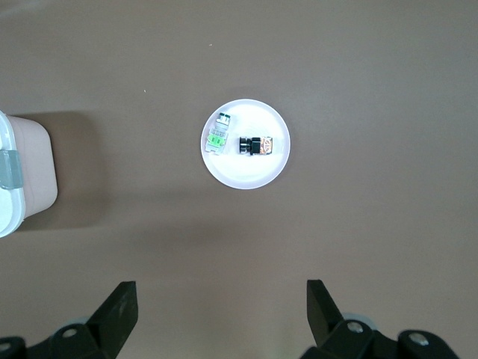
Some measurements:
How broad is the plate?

I'd say 18 cm.

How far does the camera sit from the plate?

I'd estimate 60 cm.

